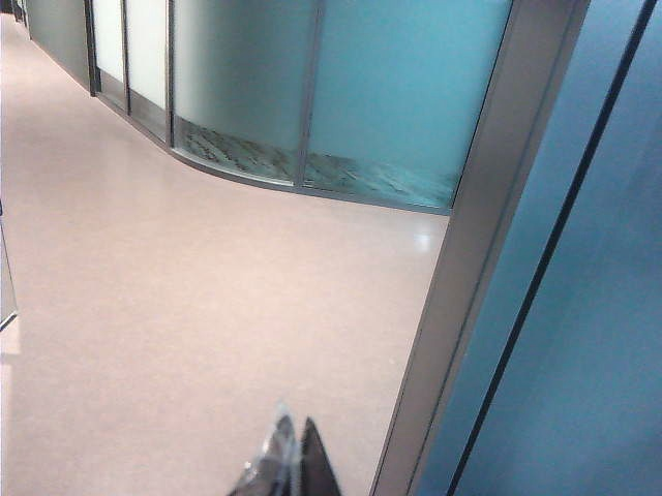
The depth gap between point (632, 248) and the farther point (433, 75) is 1.96 m.
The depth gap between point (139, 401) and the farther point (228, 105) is 1.16 m.
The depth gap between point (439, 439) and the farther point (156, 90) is 2.24 m.
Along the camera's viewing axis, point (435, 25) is 2.10 m out.
